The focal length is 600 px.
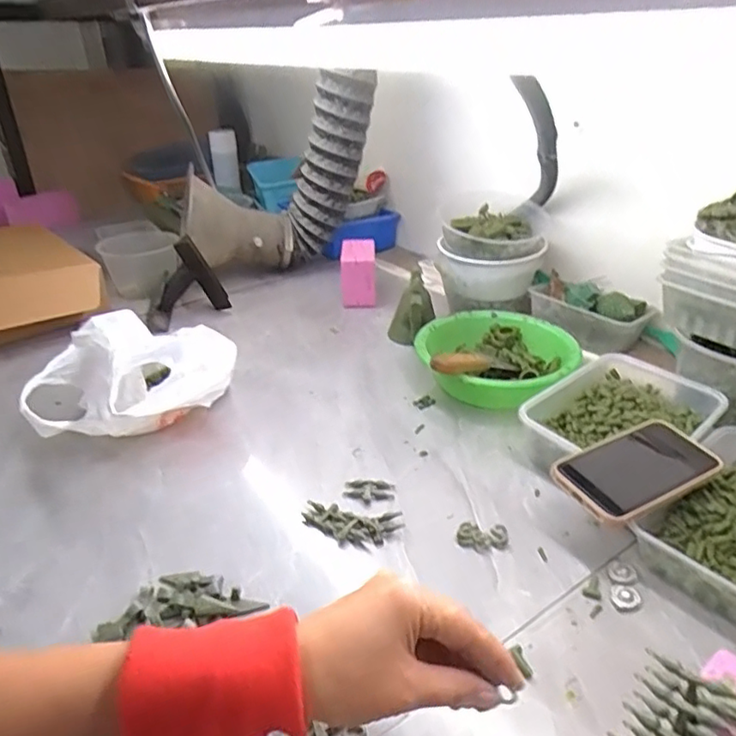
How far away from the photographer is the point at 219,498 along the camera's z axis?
60.4 centimetres

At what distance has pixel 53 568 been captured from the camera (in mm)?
532

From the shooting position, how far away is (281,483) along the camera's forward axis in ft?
2.026

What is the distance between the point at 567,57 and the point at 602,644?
716 millimetres

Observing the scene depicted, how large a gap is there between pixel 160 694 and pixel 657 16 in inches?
37.60

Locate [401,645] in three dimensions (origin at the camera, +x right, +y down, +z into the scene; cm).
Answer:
(1.8, 14.7, 31.6)

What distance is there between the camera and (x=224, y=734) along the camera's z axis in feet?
0.997

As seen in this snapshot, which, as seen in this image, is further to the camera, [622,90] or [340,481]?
[622,90]

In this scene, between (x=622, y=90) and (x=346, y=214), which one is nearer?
(x=622, y=90)

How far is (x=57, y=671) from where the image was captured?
300 mm

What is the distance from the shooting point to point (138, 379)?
72.6 centimetres

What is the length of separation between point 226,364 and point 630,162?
674mm

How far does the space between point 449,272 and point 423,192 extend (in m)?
0.389

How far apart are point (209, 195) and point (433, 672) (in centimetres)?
88.5

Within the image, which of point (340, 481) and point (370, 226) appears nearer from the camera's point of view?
point (340, 481)

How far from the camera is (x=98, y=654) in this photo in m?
0.308

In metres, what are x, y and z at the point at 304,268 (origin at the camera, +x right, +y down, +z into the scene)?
(-0.124, -0.193, 1.158)

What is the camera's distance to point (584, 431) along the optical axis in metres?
0.644

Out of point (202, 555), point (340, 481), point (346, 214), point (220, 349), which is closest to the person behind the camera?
point (202, 555)

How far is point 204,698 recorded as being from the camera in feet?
0.971

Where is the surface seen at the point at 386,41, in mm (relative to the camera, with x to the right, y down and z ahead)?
(27, -481, 877)

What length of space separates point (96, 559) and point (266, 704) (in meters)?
0.312

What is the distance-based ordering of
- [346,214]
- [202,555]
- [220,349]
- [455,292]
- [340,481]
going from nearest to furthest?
1. [202,555]
2. [340,481]
3. [220,349]
4. [455,292]
5. [346,214]
